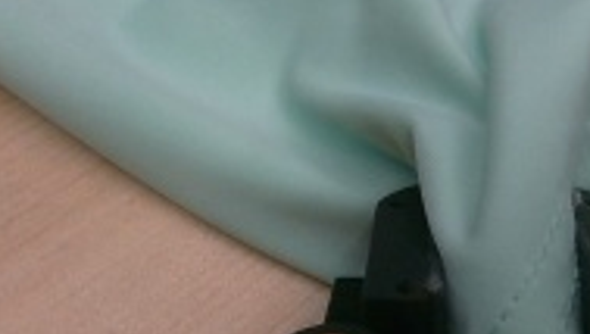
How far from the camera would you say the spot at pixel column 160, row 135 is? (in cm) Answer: 11.2cm.
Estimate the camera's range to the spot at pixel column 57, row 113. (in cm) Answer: 12.2cm.
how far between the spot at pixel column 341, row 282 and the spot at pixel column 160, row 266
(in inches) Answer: 1.7in.
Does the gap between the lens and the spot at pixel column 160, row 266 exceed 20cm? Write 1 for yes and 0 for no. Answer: 0
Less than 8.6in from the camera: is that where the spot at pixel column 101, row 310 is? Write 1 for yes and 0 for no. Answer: 1
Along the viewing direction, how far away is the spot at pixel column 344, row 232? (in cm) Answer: 9.9cm.
